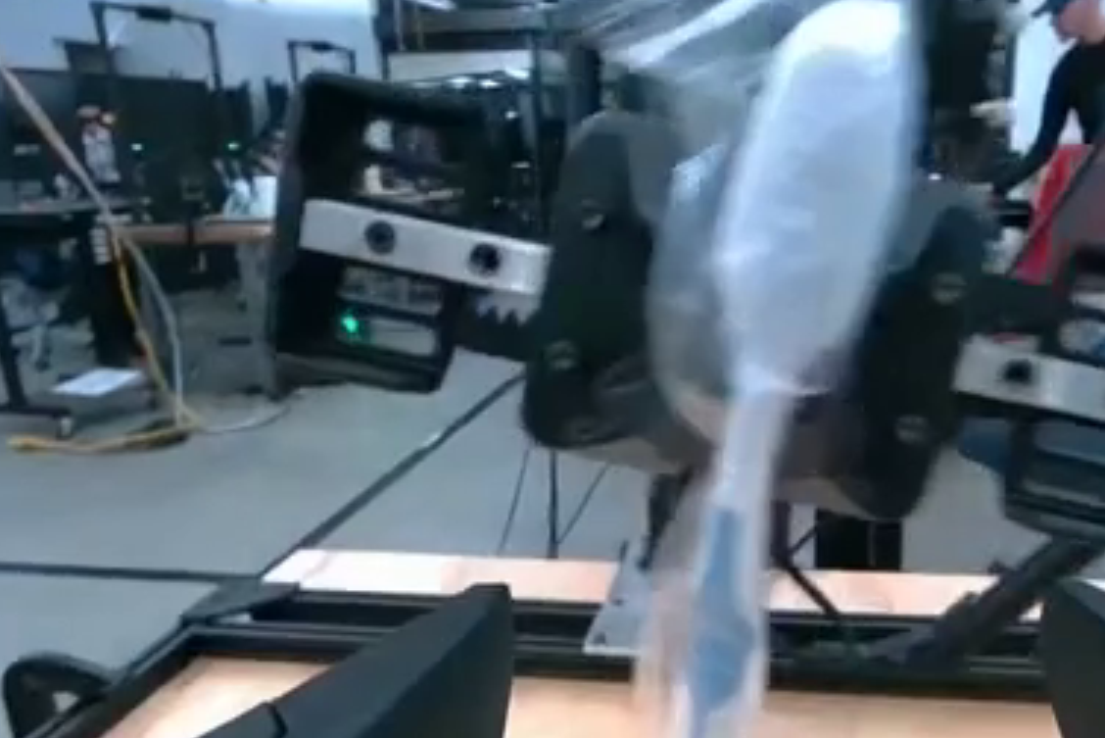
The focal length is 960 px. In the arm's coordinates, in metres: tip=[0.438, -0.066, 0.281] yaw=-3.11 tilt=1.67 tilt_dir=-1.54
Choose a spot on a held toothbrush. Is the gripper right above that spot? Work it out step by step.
Held toothbrush: pixel (750, 321)
Where the gripper would land: below the picture
Offset right in the picture ≈ -0.002 m
Offset up in the picture ≈ 0.006 m
Picture right, in the arm's axes = (cos(yaw), sin(yaw)) = (cos(-3.11), sin(-3.11)) = (-1.000, -0.032)
Picture up, in the arm's axes = (-sin(yaw), cos(yaw)) = (0.032, -1.000)
Move = offset right × picture right + offset up × picture up = -0.002 × (-1.000, -0.032) + 0.006 × (0.032, -1.000) = (0.002, -0.006) m
Target = tip + move = (0.438, -0.066) + (0.002, -0.006) = (0.440, -0.072) m
Length of the move = √(0.002² + (-0.006)²) = 0.006 m
Lined up (within 0.02 m)? 0.006 < 0.02, so yes
